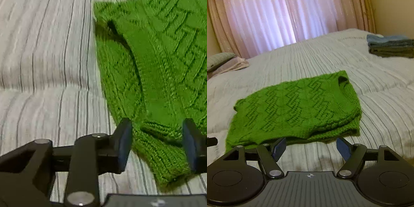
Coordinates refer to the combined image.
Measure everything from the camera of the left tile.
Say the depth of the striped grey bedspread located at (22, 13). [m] Approximately 0.392 m
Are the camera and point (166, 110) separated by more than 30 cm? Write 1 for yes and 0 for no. 0
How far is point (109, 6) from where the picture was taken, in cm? Approximately 36.1 cm
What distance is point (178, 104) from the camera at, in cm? Approximately 24.7 cm
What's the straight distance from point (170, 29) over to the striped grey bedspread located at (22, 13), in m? Approximately 0.239 m
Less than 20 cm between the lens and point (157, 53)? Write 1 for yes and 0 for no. 0
